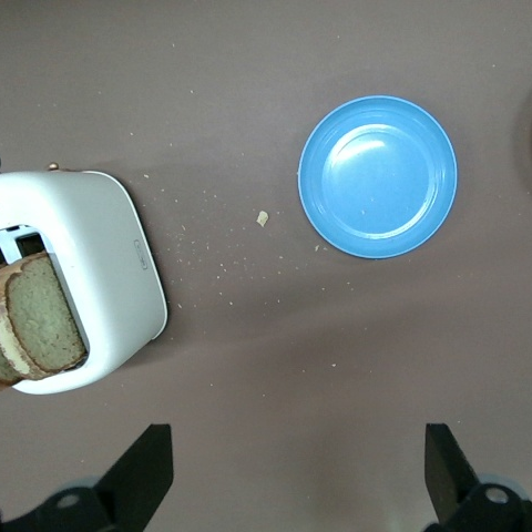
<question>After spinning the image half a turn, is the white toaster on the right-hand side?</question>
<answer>yes</answer>
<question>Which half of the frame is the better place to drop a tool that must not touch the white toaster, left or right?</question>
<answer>right</answer>
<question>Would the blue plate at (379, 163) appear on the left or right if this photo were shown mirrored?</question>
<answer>left</answer>
